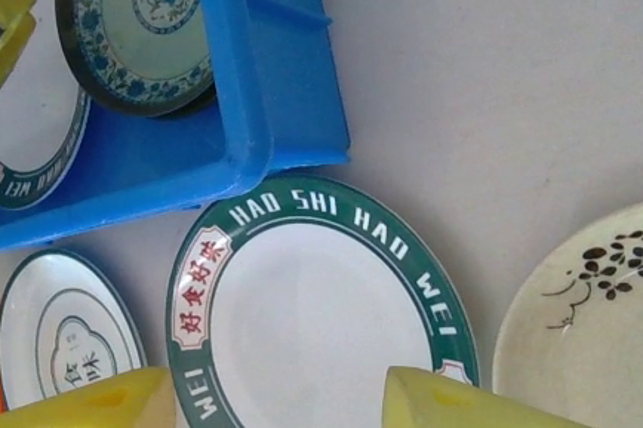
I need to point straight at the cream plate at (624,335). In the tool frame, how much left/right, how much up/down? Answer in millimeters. Right: 130 millimeters, down: 74 millimeters
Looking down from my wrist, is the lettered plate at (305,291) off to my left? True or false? False
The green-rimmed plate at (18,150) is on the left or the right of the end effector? Left
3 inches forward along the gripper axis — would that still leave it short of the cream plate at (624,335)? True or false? True
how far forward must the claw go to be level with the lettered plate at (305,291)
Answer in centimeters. 17.3 centimeters
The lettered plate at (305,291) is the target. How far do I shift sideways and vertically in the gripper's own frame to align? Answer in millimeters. Right: 14 millimeters, down: 108 millimeters
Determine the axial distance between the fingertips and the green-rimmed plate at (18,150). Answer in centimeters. 32.7 centimeters
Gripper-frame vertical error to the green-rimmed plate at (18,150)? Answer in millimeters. Down: 96 millimeters
